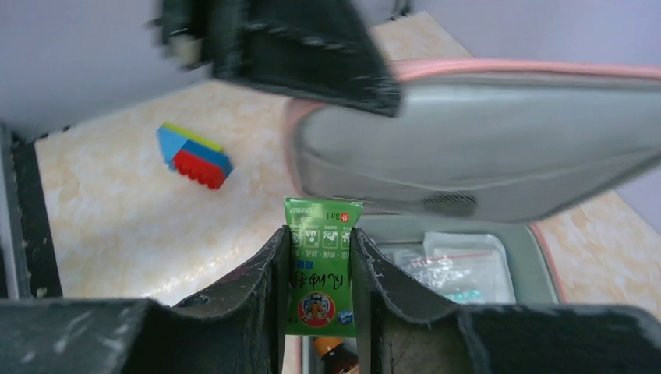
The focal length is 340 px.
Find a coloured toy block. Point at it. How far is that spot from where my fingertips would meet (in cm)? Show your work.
Where the fingertips would meet: at (321, 236), depth ≈ 14.9 cm
Coloured toy block: at (203, 171), depth ≈ 43.2 cm
Forward = object depth - fingertip depth = 43.2 - 14.9 = 28.3 cm
Right of the fingertips ≈ -16.0 cm
Down from the fingertips ≈ -4.3 cm
Total distance = sqrt(forward^2 + right^2 + down^2) = sqrt(28.3^2 + (-16.0)^2 + (-4.3)^2) = 32.8 cm
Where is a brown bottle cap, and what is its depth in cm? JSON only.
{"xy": [322, 348], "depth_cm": 32.7}
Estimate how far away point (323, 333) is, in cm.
13.7
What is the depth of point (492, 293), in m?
0.355
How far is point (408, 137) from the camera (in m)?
0.185
